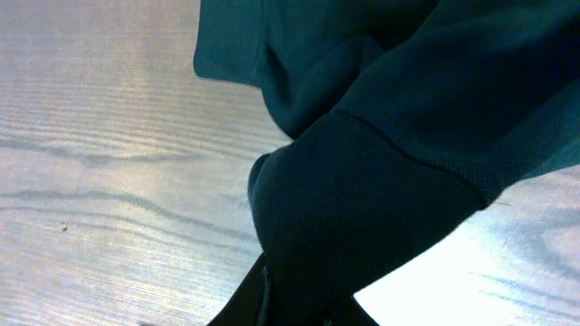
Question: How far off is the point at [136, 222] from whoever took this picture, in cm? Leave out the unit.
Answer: 31.4

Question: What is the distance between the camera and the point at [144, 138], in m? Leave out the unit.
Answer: 0.296

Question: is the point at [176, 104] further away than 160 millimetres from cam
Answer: yep

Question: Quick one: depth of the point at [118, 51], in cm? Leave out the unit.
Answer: 29.0

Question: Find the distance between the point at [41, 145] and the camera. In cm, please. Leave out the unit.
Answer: 33.8

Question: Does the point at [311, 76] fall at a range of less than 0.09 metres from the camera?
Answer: nope

